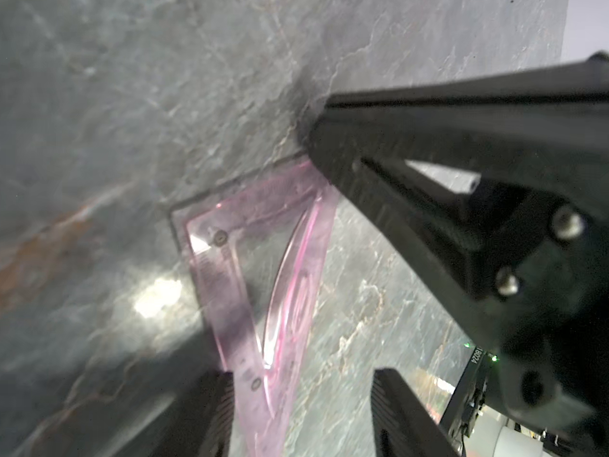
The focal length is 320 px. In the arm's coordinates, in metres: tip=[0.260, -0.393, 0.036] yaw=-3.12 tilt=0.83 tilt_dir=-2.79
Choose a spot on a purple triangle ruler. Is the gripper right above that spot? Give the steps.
Purple triangle ruler: pixel (260, 268)
Where the gripper would land: (259, 358)
Offset right in the image ~ 0.001 m
Offset up in the image ~ 0.030 m
Image right, in the arm's axes = (cos(yaw), sin(yaw)) = (cos(-3.12), sin(-3.12)) = (-1.000, -0.022)
Image up, in the arm's axes = (-sin(yaw), cos(yaw)) = (0.022, -1.000)
Move = offset right * image right + offset up * image up = 0.001 * (-1.000, -0.022) + 0.030 * (0.022, -1.000) = (0.000, -0.030) m
Goal = tip + move = (0.260, -0.393) + (0.000, -0.030) = (0.260, -0.423) m
Distance to move = sqrt(0.000**2 + (-0.030)**2) = 0.030 m
Lined up (within 0.02 m)? 0.030 >= 0.02, so no
